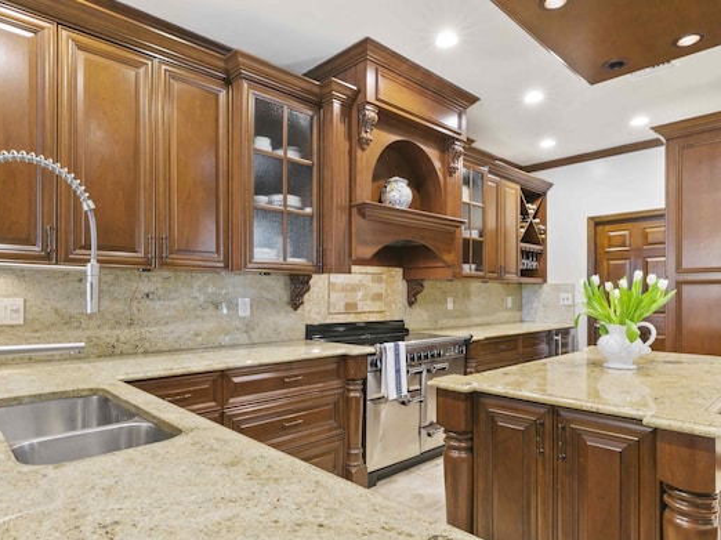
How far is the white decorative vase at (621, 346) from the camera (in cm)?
206.8
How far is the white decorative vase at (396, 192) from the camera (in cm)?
317.0
